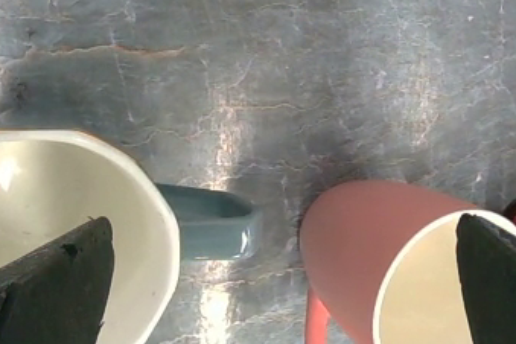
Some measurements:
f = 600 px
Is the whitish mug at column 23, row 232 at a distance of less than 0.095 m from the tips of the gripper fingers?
No.
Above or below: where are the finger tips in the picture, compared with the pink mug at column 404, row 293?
Above.
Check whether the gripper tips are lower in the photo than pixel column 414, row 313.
No.
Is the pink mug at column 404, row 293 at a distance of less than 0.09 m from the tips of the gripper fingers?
No.
